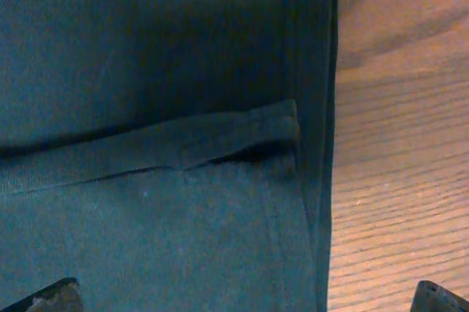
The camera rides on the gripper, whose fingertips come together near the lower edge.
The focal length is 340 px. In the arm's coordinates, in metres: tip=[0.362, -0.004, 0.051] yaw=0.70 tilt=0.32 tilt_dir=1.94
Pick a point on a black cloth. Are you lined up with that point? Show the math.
Black cloth: pixel (50, 75)
Spot straight below the gripper: (231, 243)
Offset right in the picture ≈ -0.076 m
Offset up in the picture ≈ 0.073 m
Picture right, in the arm's axes = (cos(yaw), sin(yaw)) = (cos(0.70), sin(0.70)) = (0.765, 0.644)
Picture up, in the arm's axes = (-sin(yaw), cos(yaw)) = (-0.644, 0.765)
Move = offset right * picture right + offset up * picture up = -0.076 * (0.765, 0.644) + 0.073 * (-0.644, 0.765) = (-0.105, 0.007) m
New position = tip + move = (0.362, -0.004) + (-0.105, 0.007) = (0.257, 0.003) m
Length of the move = sqrt((-0.105)^2 + 0.007^2) = 0.105 m
Lined up (within 0.02 m)? 0.105 >= 0.02, so no
